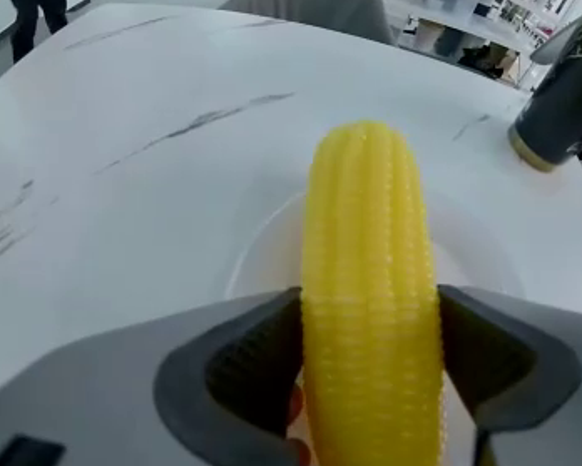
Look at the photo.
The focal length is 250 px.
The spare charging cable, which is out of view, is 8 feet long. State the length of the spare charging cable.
The spare charging cable is 8 feet long.
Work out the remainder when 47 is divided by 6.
5
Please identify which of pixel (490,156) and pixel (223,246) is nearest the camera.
pixel (223,246)
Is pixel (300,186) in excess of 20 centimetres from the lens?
no
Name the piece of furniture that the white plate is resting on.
A white marble-patterned table
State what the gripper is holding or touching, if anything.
The gripper is holding a yellow corn cob between its jaws.
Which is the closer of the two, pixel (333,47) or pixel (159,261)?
pixel (159,261)
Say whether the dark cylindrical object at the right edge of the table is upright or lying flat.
Upright
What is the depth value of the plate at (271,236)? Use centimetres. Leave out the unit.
13.3
